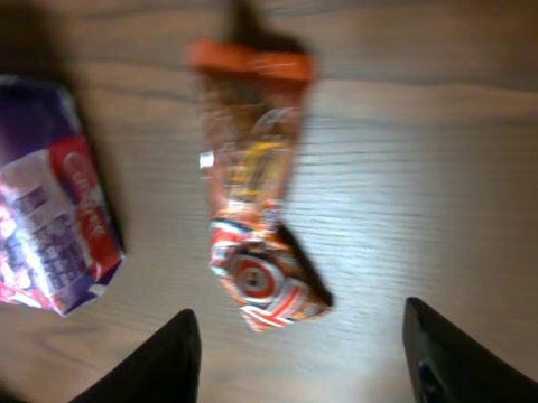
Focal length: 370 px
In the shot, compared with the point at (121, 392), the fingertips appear higher.
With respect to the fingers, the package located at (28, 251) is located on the left.
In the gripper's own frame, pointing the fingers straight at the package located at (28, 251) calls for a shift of 12.9 cm to the left and 2.5 cm down.
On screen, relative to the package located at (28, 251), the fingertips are lower.
